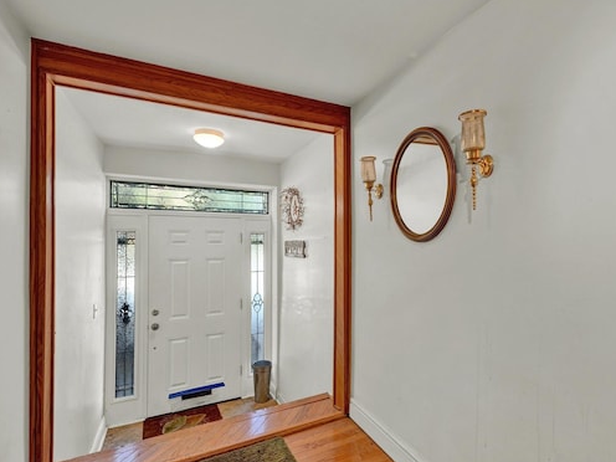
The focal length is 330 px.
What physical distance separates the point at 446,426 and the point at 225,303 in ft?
9.06

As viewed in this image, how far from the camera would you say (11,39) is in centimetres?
138

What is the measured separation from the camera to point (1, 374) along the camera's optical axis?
1244 millimetres

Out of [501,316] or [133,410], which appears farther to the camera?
[133,410]

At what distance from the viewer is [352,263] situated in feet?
6.97

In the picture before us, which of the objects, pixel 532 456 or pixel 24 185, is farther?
pixel 24 185

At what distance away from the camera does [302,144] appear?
3107mm

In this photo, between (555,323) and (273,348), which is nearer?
(555,323)

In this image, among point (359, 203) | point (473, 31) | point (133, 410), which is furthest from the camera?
point (133, 410)

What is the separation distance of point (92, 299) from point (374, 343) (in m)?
2.28

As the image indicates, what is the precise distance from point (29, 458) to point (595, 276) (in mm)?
2213

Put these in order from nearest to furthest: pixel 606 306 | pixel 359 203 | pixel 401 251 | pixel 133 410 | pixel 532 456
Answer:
pixel 606 306
pixel 532 456
pixel 401 251
pixel 359 203
pixel 133 410

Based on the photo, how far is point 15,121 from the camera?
4.59 ft

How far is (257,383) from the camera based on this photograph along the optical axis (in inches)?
139

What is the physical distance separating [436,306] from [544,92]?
0.89 metres

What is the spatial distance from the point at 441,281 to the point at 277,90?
4.60ft

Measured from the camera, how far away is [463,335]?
1.27m

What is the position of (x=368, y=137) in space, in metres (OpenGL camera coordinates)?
(0.37, 0.56, -1.98)

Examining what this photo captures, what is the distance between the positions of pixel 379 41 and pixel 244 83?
80 centimetres

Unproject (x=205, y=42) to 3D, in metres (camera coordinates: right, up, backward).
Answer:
(-0.45, 0.84, -1.54)

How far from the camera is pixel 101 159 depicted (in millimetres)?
3093

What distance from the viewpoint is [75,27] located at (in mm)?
1479

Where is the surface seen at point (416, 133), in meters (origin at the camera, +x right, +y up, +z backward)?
(0.52, 0.46, -1.52)
